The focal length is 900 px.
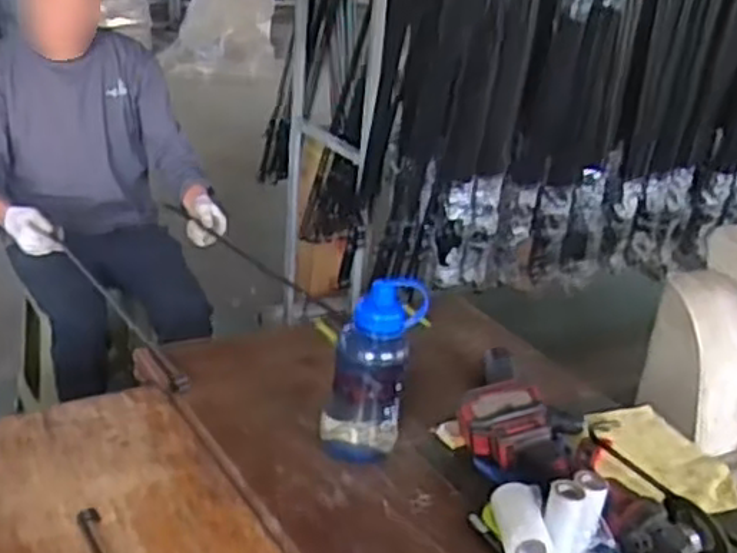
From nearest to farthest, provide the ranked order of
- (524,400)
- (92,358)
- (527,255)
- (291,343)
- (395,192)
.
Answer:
(524,400) < (291,343) < (92,358) < (395,192) < (527,255)

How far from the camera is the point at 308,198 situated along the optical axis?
2858 mm

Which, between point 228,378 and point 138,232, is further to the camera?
point 138,232

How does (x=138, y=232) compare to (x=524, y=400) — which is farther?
(x=138, y=232)

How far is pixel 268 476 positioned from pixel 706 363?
102.3 centimetres

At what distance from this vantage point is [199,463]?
124.2 centimetres

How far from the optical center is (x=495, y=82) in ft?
7.739

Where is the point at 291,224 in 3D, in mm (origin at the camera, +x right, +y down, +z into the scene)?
(-250, -168, 2890)

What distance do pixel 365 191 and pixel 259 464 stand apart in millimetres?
1305

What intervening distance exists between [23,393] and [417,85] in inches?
55.75

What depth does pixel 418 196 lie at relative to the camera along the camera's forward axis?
2415 millimetres

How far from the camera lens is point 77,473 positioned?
3.895 ft

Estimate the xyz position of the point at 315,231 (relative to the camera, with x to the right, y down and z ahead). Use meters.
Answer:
(-0.171, -0.144, 2.879)

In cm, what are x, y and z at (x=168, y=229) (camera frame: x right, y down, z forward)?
(-55.7, -13.0, 246.9)

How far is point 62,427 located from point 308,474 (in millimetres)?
367

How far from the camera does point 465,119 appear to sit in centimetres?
234.0

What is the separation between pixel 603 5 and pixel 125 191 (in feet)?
4.507

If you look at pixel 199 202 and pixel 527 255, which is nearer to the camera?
pixel 199 202

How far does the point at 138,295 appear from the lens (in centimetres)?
246.6

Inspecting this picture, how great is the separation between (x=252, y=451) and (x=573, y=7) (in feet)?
5.339

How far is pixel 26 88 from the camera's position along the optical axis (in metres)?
2.272

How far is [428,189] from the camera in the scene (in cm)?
239.7

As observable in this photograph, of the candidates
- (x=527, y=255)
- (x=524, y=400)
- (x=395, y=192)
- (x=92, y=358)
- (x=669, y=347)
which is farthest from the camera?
(x=527, y=255)
